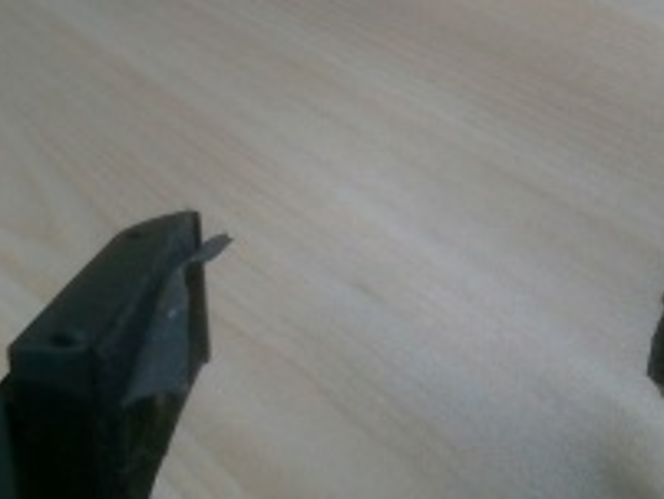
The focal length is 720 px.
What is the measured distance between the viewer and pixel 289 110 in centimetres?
17.8

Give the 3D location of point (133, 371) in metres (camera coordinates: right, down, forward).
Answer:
(-0.020, 0.013, 0.077)

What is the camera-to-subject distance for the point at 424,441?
0.133 m

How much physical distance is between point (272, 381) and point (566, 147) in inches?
3.22

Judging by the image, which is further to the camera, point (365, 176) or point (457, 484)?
point (365, 176)

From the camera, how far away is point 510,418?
13.2cm

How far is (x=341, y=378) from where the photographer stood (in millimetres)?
143

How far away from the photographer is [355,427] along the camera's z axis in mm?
137

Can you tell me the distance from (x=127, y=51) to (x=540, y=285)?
13.1 centimetres

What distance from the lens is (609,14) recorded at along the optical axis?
173 millimetres

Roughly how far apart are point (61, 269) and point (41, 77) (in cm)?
6.5

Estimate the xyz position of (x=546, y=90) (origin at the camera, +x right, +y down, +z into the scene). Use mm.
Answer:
(51, -38, 166)

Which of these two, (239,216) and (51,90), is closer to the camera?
(239,216)

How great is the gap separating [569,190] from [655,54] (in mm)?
44

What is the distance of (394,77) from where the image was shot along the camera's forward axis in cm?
17.7

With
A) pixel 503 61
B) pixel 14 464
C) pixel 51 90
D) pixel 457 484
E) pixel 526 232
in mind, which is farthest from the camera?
pixel 51 90

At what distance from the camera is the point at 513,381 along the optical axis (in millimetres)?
135

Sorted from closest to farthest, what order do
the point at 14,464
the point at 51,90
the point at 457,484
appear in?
the point at 14,464, the point at 457,484, the point at 51,90

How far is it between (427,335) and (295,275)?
0.032m

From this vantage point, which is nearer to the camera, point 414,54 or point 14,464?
point 14,464

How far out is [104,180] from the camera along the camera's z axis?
179 millimetres

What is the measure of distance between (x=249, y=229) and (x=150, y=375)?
0.084m

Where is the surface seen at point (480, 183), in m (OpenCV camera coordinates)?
(0.033, -0.015, 0.157)
